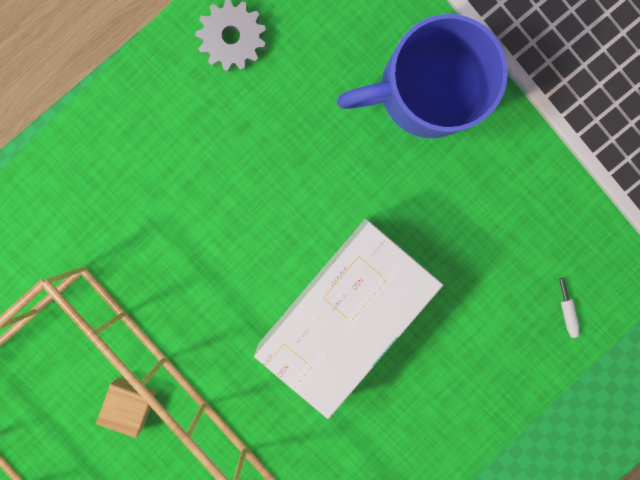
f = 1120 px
Tell me how far it is between the mug located at (x=438, y=78) and the gear located at (x=224, y=24). I need it in metres. Just the number.
0.167
How far are the plug located at (x=569, y=311) and the cube located at (x=124, y=409) from each other, in metres? Just the number.
0.346
please estimate depth for the plug located at (x=569, y=311)
I need it in metres. Just the number.
0.860
Straight-line distance, the spot at pixel (x=604, y=123) to the spot at pixel (x=586, y=257), in metres? Just the number.
0.104
